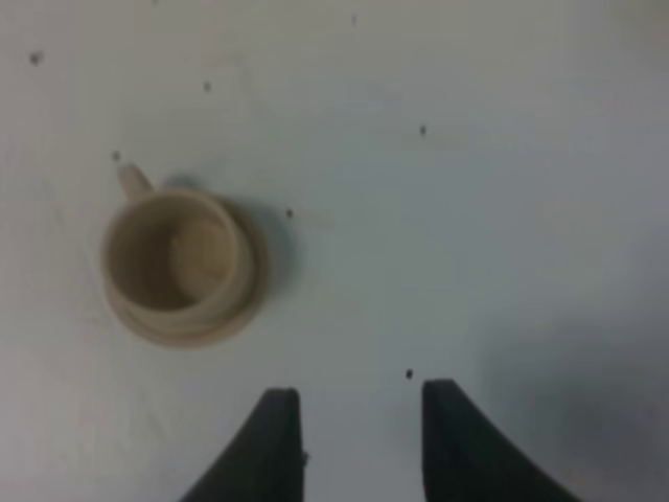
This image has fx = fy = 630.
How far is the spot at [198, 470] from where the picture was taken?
About 285 mm

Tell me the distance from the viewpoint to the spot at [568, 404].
About 284 mm

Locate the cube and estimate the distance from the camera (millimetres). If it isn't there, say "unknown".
unknown

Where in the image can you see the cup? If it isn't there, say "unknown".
[177, 260]

